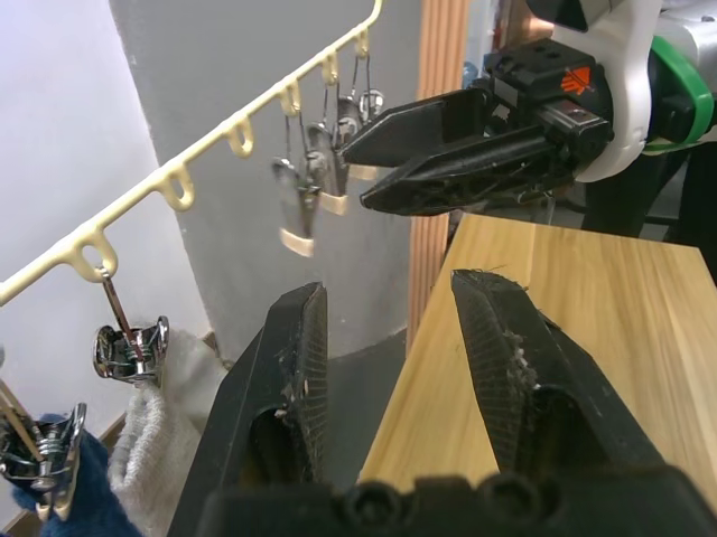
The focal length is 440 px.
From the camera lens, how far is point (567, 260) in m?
0.505

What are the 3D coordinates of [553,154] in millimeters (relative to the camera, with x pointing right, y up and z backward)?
(70, 40, -158)

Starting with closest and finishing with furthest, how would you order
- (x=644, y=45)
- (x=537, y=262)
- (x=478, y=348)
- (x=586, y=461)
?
(x=586, y=461), (x=478, y=348), (x=644, y=45), (x=537, y=262)

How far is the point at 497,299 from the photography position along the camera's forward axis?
83 millimetres

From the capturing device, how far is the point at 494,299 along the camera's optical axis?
83 millimetres

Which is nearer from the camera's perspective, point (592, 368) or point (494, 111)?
point (592, 368)

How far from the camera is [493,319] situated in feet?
0.257

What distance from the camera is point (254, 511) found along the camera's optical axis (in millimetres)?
54

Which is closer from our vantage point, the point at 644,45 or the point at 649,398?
the point at 644,45

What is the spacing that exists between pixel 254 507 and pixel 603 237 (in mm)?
584

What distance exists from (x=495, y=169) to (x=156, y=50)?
83.1 centimetres

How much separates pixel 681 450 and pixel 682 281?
8.90 inches

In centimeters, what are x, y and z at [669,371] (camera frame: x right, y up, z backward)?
(26.4, -9.0, -37.2)

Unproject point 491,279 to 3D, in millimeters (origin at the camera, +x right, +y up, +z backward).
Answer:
(28, -3, -94)

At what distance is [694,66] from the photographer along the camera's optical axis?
0.166 metres

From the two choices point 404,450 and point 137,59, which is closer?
point 404,450

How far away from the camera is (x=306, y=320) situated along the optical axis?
8.1 cm

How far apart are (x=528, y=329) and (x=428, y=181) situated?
0.087m

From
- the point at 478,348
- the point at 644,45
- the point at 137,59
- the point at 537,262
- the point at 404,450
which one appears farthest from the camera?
the point at 137,59

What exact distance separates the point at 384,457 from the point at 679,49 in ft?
0.946

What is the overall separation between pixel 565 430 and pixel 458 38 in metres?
0.440

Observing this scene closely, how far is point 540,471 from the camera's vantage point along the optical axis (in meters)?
0.069

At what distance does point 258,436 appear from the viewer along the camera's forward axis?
64 millimetres
